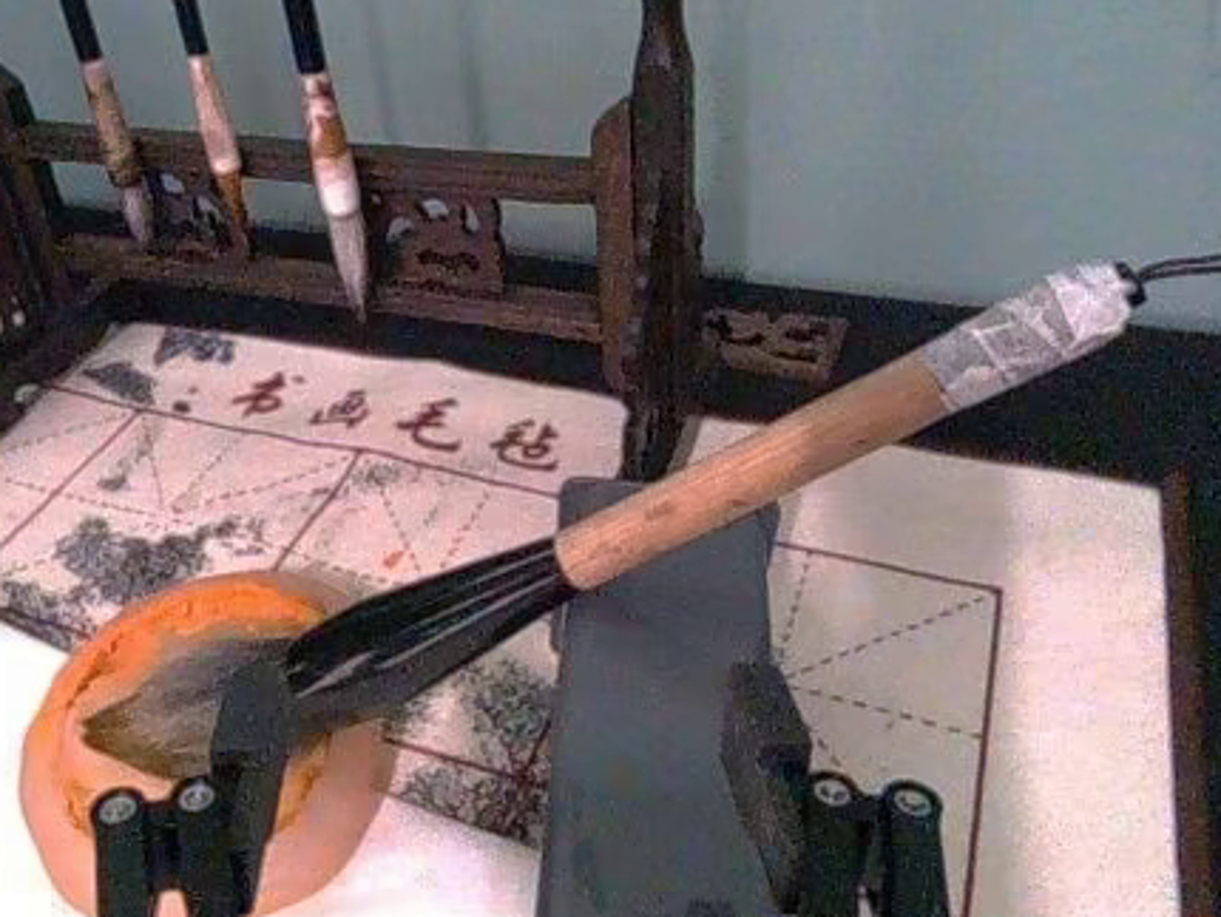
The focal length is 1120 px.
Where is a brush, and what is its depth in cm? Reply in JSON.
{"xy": [123, 163], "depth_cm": 37.0}
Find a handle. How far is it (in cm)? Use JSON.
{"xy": [1074, 310], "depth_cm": 18.7}
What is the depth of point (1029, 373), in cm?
19.3
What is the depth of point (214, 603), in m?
0.316
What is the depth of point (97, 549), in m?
0.370
